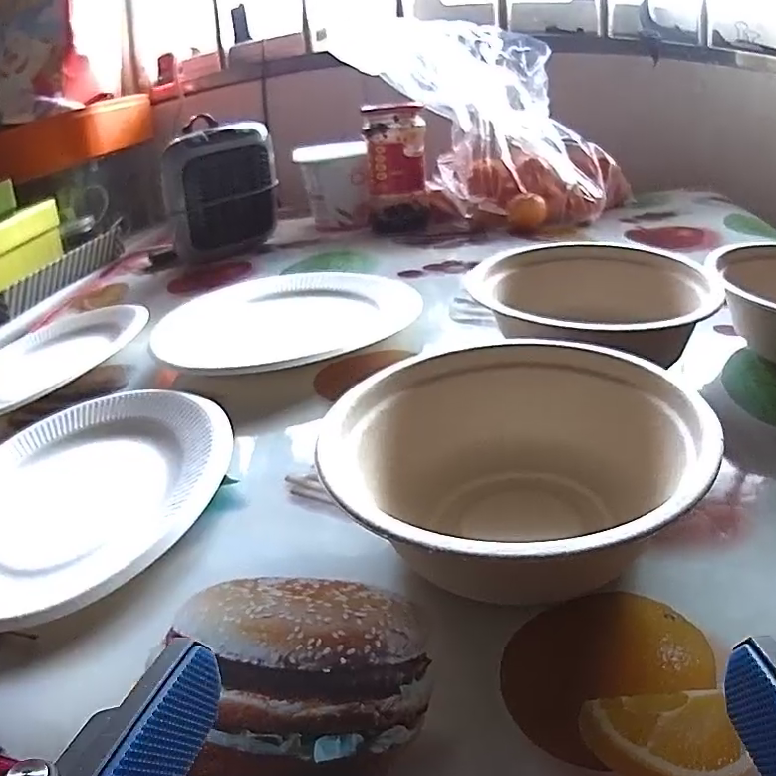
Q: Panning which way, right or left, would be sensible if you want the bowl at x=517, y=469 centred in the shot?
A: right
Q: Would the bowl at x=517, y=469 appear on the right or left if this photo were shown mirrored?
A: left
